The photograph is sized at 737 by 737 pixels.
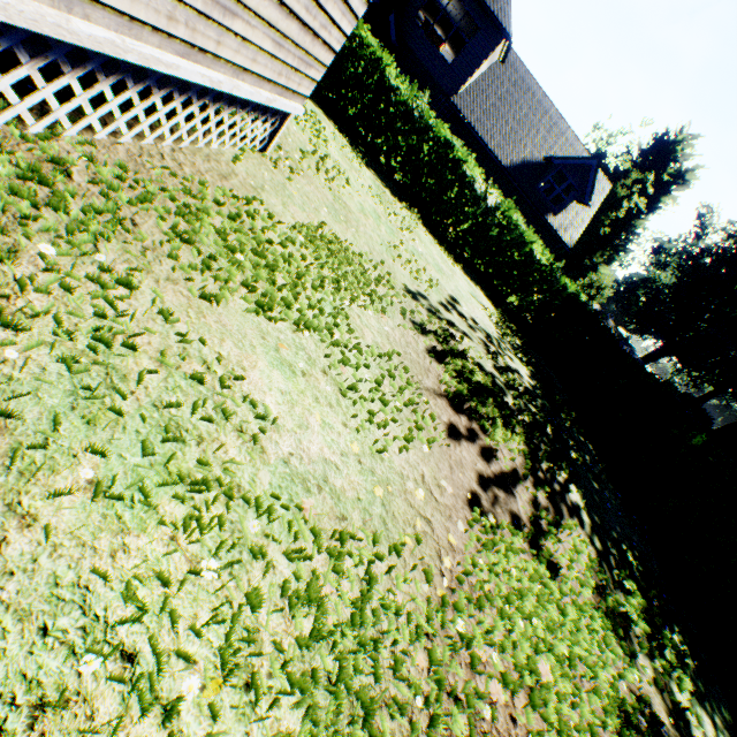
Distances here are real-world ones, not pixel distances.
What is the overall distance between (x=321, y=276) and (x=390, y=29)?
67.9 ft

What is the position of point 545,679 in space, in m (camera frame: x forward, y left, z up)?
(2.91, -1.40, -2.46)

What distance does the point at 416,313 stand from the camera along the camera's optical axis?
670 cm

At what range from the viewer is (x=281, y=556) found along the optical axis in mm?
2164

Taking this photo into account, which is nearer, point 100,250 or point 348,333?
point 100,250

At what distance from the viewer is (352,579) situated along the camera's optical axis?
7.63ft

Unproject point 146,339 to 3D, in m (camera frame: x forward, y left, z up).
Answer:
(2.33, 1.40, 0.19)

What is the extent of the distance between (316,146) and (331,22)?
385 cm

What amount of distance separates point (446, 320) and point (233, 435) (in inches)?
234

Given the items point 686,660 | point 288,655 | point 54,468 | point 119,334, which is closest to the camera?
point 54,468

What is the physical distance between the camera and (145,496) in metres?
1.84

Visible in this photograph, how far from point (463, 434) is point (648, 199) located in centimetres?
6079

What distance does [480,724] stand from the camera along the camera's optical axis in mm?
2391

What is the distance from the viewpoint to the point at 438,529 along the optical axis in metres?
3.27

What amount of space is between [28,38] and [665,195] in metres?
64.0

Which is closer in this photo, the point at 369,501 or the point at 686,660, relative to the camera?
the point at 369,501

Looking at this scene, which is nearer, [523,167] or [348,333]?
[348,333]

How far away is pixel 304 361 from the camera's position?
3.44 meters

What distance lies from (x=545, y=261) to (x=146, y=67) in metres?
13.0

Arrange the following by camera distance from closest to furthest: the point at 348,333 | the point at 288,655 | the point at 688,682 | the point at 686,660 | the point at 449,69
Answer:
the point at 288,655 < the point at 348,333 < the point at 688,682 < the point at 686,660 < the point at 449,69

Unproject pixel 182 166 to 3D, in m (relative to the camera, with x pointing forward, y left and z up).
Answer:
(4.10, 2.07, 2.25)

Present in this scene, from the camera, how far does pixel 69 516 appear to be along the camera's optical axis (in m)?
1.61

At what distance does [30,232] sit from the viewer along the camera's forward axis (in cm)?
219
